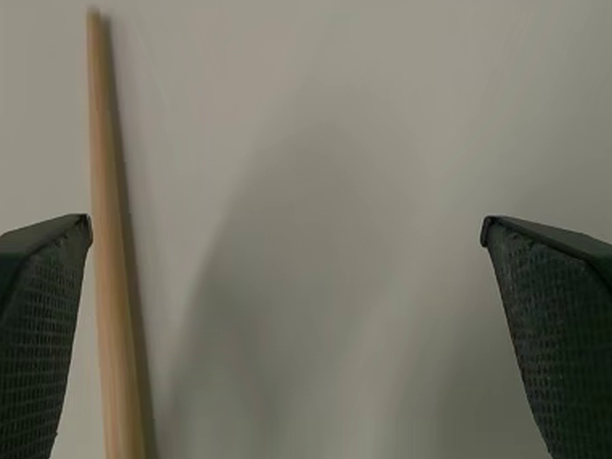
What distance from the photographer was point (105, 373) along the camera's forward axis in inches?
5.07

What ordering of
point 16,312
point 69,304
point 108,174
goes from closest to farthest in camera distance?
1. point 16,312
2. point 69,304
3. point 108,174

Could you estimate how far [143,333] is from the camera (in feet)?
0.440

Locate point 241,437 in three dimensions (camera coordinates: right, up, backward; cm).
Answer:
(-1.2, -4.0, -12.2)

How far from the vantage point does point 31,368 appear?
7.1 cm

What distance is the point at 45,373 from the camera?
0.076m

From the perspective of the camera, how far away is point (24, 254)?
73 mm

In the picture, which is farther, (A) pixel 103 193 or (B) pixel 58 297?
(A) pixel 103 193

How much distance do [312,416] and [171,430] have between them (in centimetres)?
2.7

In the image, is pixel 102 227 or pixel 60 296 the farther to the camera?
pixel 102 227

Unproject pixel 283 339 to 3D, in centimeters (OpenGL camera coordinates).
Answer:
(-0.5, -2.3, -13.3)

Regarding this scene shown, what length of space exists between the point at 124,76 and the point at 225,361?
9.0 centimetres

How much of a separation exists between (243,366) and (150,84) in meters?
0.086

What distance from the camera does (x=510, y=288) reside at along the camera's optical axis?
0.100 meters

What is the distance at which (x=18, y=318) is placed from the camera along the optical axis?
0.068 m

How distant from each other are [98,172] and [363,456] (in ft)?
0.300

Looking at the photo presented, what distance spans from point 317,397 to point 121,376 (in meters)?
0.040

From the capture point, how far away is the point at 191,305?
137 millimetres

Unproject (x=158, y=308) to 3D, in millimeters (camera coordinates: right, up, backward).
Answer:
(-32, -17, -137)

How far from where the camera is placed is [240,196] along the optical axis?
151mm

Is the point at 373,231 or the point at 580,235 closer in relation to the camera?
the point at 580,235

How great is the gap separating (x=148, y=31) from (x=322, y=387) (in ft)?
0.383

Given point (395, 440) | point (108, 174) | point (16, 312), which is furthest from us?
point (108, 174)
